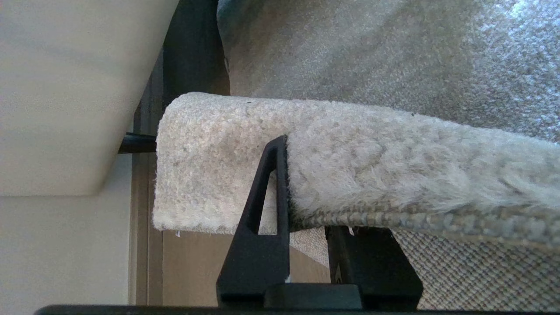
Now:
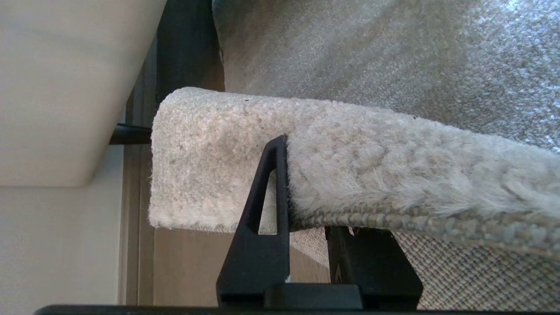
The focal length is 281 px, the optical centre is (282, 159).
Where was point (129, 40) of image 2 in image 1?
[137, 53]
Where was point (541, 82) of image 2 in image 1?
[548, 89]
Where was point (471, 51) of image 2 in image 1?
[476, 59]
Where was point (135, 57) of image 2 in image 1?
[142, 69]
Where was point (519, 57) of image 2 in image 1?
[525, 64]
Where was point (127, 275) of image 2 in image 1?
[137, 283]
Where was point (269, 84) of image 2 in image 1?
[274, 92]
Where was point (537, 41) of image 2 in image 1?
[542, 48]
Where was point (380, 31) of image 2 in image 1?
[384, 39]
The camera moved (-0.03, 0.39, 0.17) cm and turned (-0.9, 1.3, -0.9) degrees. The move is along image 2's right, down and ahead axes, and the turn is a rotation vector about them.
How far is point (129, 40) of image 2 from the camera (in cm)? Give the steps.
In image 1: (137, 53)
Lens distortion: small
Corrected for the turn = (137, 53) rotated by (0.9, -1.3, 0.9) degrees = (130, 44)
Shift in y = 44 - 40 = 4 px, too small to triangulate
Depth by eye ~ 26.9 cm
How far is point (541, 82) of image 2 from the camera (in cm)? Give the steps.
In image 1: (548, 89)
Lens distortion: small
Corrected for the turn = (548, 89) rotated by (0.9, -1.3, 0.9) degrees = (538, 90)
Shift in y = 90 - 82 = 8 px, too small to triangulate
Depth by eye ~ 16.0 cm
